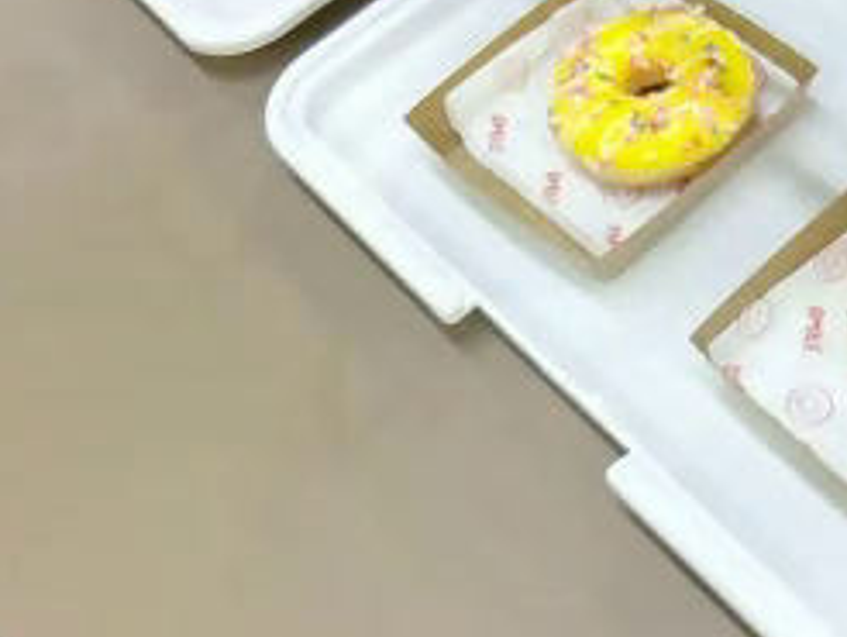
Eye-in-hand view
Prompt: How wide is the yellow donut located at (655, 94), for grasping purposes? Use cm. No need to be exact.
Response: ~9 cm.

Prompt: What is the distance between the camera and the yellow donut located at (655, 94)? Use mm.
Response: ~539 mm.

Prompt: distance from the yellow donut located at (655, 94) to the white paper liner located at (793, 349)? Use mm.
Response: ~131 mm.

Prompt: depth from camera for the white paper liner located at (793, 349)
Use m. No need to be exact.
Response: ~0.50 m.

